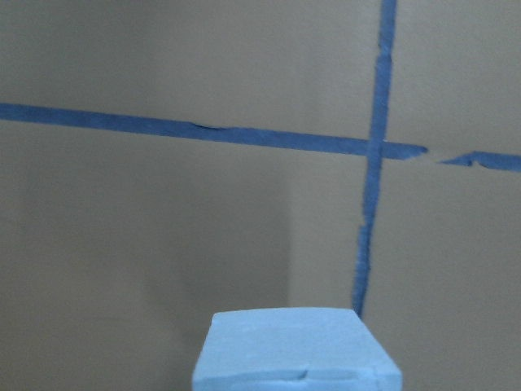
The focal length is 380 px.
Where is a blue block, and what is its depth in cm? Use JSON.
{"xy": [272, 349], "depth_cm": 13.4}
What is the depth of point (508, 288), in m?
0.223
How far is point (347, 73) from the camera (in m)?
0.224
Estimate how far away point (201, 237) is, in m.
0.219
